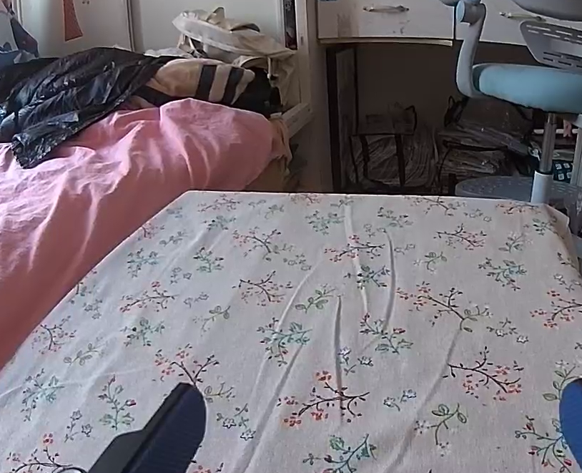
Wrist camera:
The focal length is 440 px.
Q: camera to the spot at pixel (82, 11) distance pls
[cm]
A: 138.5 cm
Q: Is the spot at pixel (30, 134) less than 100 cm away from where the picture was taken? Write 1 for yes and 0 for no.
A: 1
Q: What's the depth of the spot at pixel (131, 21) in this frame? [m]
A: 1.375 m
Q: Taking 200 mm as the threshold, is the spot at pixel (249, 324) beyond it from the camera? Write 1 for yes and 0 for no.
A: 1
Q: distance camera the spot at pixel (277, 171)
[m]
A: 0.947 m
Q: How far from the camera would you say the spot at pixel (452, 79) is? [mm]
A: 1633 mm
